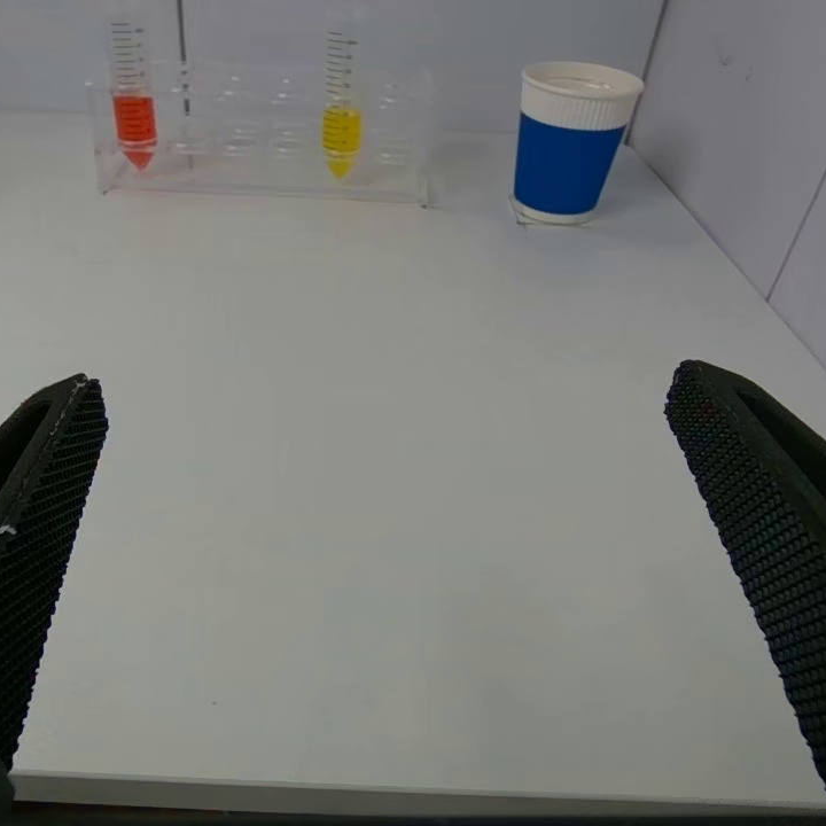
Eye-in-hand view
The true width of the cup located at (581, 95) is six centimetres.
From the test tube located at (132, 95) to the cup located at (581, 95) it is thirty centimetres.
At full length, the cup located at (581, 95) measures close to eleven centimetres.
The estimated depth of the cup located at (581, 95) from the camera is forty-five centimetres.
